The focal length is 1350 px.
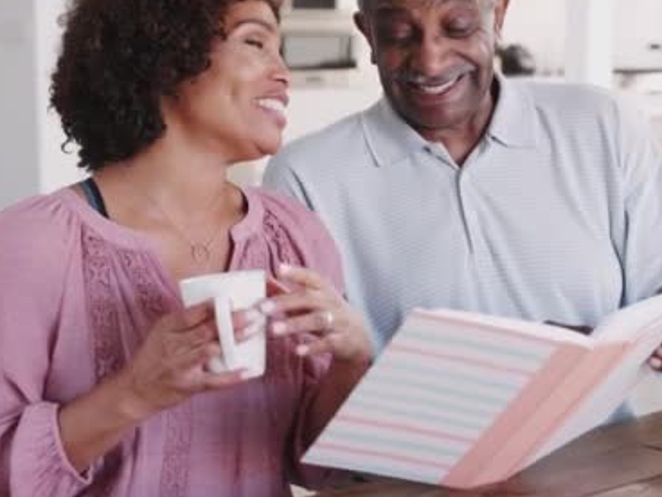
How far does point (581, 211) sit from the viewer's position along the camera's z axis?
77.0 inches

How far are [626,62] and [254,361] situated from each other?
8085 millimetres

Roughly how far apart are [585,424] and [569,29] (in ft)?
17.1

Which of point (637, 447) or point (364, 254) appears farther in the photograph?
point (364, 254)

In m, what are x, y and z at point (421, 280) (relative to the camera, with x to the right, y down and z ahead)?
(0.13, 0.04, 1.92)

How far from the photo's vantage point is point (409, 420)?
4.33 feet

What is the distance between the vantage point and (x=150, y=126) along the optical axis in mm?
1533

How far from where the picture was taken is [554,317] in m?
1.94

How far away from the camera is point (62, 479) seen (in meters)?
1.41

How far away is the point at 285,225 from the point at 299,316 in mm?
339

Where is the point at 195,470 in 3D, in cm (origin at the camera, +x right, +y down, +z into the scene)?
(-15, 25, 152)

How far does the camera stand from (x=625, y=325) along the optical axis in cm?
137

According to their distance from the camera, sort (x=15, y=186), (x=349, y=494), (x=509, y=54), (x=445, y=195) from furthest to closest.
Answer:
(x=509, y=54), (x=15, y=186), (x=445, y=195), (x=349, y=494)

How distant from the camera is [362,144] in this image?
6.49 ft

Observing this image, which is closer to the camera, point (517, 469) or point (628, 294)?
point (517, 469)

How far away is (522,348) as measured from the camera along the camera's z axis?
48.2 inches

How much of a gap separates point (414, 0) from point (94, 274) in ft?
2.09

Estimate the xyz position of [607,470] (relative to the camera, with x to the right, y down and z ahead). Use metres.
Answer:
(0.30, 0.24, 1.47)

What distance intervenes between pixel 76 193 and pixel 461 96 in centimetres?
62

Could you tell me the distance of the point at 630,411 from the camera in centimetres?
195

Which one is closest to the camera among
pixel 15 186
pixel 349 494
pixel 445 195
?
pixel 349 494

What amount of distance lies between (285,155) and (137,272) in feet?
1.62

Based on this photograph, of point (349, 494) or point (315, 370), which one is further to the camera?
point (315, 370)
